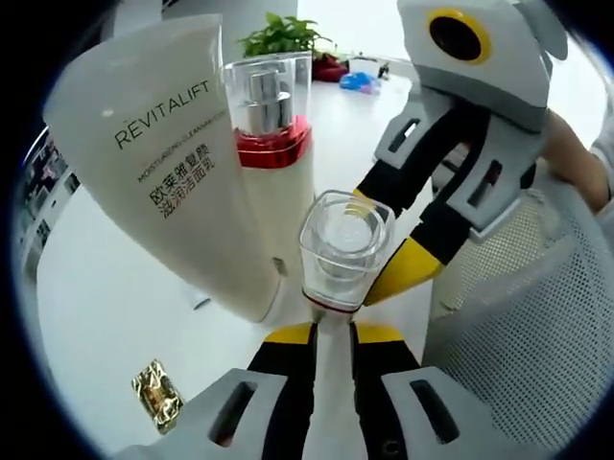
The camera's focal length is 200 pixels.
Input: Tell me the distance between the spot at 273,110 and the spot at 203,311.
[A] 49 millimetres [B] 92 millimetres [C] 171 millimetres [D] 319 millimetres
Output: C
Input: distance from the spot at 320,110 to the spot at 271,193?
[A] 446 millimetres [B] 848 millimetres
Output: A
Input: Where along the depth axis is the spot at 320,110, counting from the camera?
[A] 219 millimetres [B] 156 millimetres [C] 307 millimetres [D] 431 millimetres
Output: D
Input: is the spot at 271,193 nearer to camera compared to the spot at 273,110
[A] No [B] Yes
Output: A
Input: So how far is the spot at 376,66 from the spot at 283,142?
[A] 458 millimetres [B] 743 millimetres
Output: B
